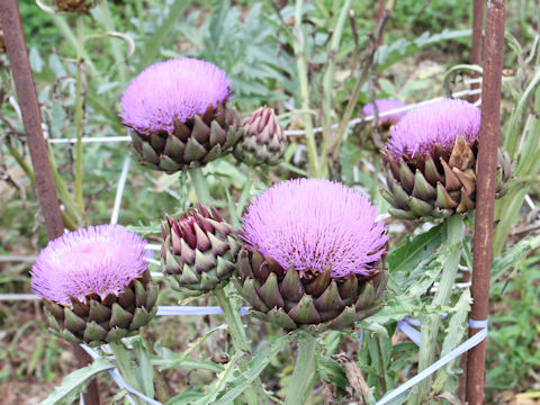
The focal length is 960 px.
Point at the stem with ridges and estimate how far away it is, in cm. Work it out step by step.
Pixel: (78, 115)
Opposite edges: (80, 14), (80, 212)
Apparent span = 212 - 14 = 198 px
Actual span ≈ 22.0 cm
Depth = focal length * actual span / apparent span = 960 * 22.0 / 198 = 106.7 cm
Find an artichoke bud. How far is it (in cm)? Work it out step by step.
Pixel: (307, 294)
Opposite edges: (235, 284), (383, 304)
Apparent span = sqrt((383 - 235)^2 + (304 - 284)^2) = 149 px
Actual span ≈ 10.4 cm
Depth = focal length * actual span / apparent span = 960 * 10.4 / 149 = 67.0 cm
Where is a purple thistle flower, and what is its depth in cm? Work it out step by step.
Pixel: (315, 227)
Opposite edges: (244, 215), (386, 241)
Apparent span = sqrt((386 - 244)^2 + (241 - 215)^2) = 144 px
Actual span ≈ 10.1 cm
Depth = focal length * actual span / apparent span = 960 * 10.1 / 144 = 67.3 cm
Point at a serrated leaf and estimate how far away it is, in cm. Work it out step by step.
Pixel: (453, 338)
Opposite edges: (437, 392), (468, 289)
Apparent span = sqrt((468 - 437)^2 + (392 - 289)^2) = 108 px
Actual span ≈ 8.4 cm
Depth = focal length * actual span / apparent span = 960 * 8.4 / 108 = 74.7 cm
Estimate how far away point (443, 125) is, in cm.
77.0
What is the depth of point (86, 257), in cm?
74.1
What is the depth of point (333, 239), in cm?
67.2
